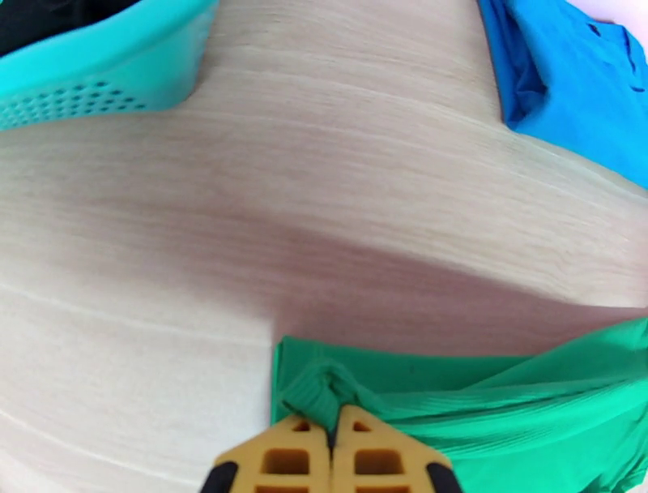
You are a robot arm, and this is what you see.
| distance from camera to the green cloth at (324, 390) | 9 cm |
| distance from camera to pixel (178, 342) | 14 cm |
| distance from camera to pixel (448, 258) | 17 cm |
